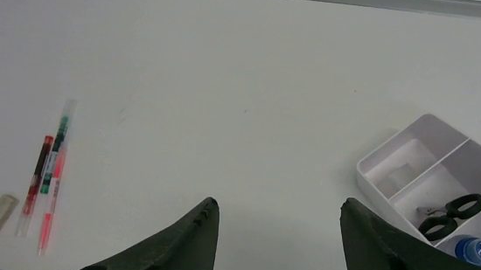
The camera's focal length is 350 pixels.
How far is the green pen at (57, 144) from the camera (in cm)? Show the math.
Physical span ≈ 14.1 cm
Edges: (43, 193), (72, 98)
Apparent span = √((72 - 43)² + (193 - 98)²) = 99 px
Depth = focal length × physical span / apparent span = 350 × 14.1 / 99 = 49.8 cm
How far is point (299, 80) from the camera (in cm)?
44.9
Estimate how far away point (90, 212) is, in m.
0.441
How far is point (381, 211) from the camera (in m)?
0.356
